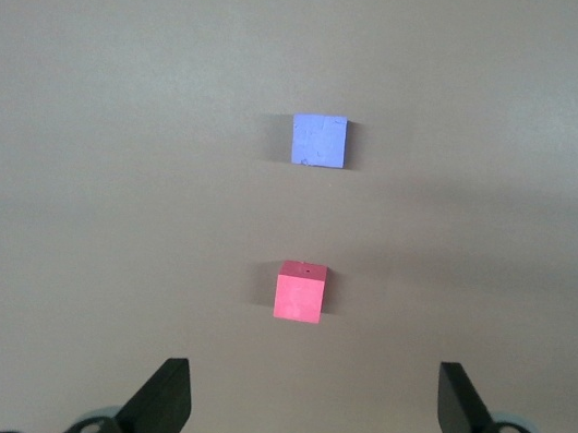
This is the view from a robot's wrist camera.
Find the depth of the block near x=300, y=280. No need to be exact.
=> 54 cm from the camera.
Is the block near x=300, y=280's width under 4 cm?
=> no
